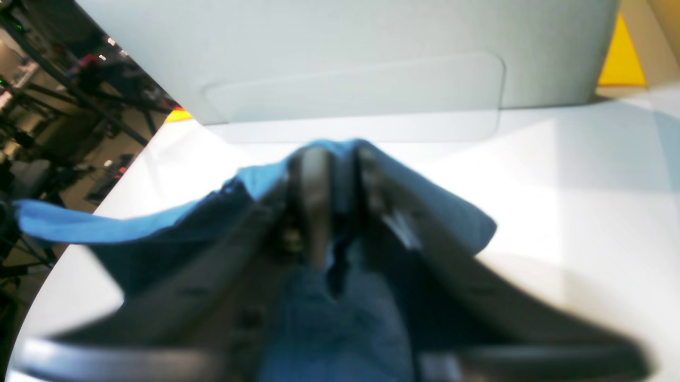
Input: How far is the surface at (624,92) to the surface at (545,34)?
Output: 16.4cm
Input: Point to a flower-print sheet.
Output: flower-print sheet not found
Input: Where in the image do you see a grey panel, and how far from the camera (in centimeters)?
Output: (346,53), 42.2cm
